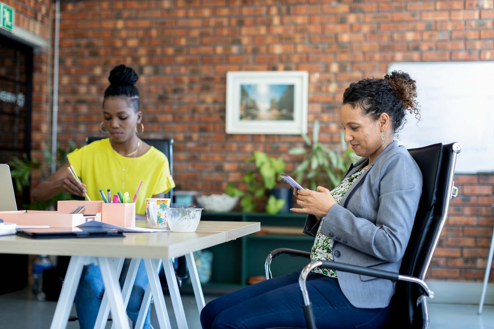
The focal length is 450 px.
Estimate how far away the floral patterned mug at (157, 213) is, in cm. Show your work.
Endpoints: (157, 198), (157, 228)
True span: about 10.4 cm
Apparent span = 228 - 198 = 30 px
Depth = focal length * true span / apparent span = 450 * 10.4 / 30 = 156.0 cm
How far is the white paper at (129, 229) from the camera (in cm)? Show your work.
Endpoints: (85, 222), (169, 231)
True span: about 25.0 cm
Apparent span = sqrt((169 - 85)^2 + (231 - 222)^2) = 84 px
Depth = focal length * true span / apparent span = 450 * 25.0 / 84 = 133.9 cm
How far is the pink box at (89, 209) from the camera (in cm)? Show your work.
Endpoints: (57, 207), (102, 208)
True span: about 15.5 cm
Apparent span = sqrt((102 - 57)^2 + (208 - 207)^2) = 45 px
Depth = focal length * true span / apparent span = 450 * 15.5 / 45 = 155.0 cm
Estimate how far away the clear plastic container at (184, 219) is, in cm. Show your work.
Endpoints: (166, 219), (200, 219)
True span: about 10.5 cm
Apparent span = 200 - 166 = 34 px
Depth = focal length * true span / apparent span = 450 * 10.5 / 34 = 139.0 cm
